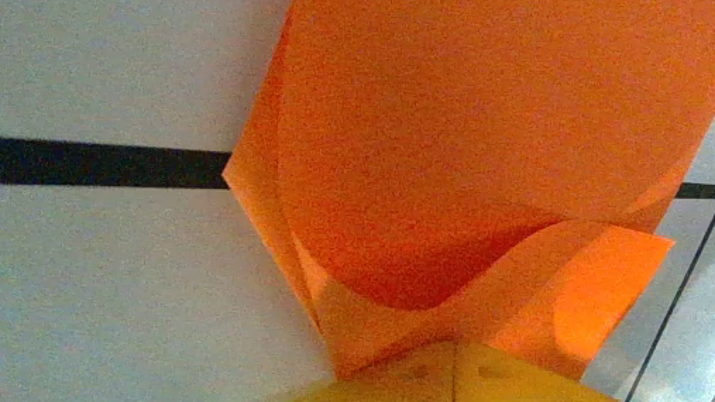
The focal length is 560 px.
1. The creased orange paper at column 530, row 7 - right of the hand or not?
Yep.
